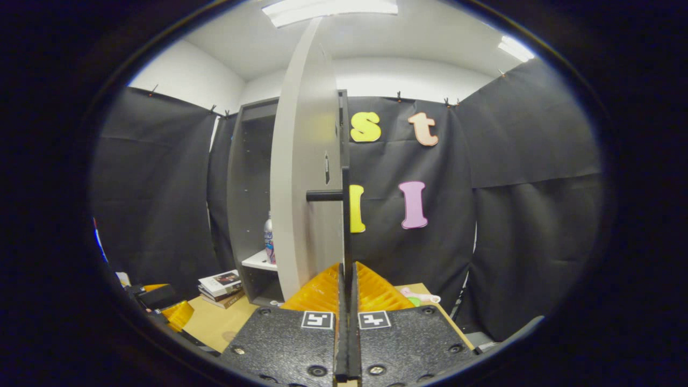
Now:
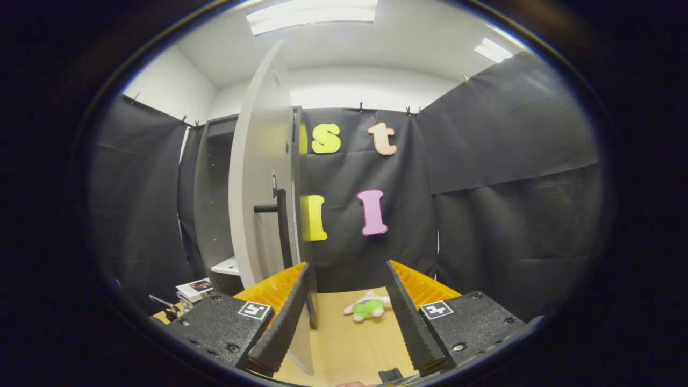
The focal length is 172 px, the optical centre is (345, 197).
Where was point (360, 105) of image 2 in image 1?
[398, 94]
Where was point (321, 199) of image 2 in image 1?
[361, 189]
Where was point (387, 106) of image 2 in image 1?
[425, 97]
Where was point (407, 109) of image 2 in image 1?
[446, 101]
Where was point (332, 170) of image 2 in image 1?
[372, 159]
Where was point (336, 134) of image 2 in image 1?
[376, 123]
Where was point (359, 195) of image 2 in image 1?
[400, 187]
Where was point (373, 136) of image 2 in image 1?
[414, 126]
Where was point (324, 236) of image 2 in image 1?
[363, 228]
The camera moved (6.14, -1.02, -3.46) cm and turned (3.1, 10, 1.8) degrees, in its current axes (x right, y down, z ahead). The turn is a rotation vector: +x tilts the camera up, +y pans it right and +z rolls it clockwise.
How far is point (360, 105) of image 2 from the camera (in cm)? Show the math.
Match in image 1: (398, 94)
Lens distortion: too large to triangulate
Depth ~ 113.2 cm
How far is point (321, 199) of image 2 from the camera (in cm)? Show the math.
Match in image 1: (361, 189)
Lens distortion: small
Without the rotation = (361, 189) rotated by (-3.1, -10, -1.8) degrees = (331, 198)
Shift in x = 331 - 321 = 10 px
Pixels from centre = 331 - 345 = -14 px
Depth = (focal length * move right - pixels from centre * move ahead) / shift = (172 * 6.14 - (-14) * (-3.46)) / 10 = (1056.08 - 48.44) / 10 = 1007.64 / 10 = 100.8 cm
